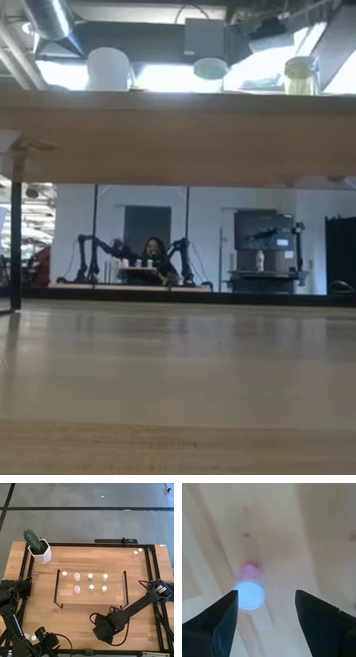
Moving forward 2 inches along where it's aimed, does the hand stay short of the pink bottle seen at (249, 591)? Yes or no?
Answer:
no
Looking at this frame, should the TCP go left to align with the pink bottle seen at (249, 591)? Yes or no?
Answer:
yes
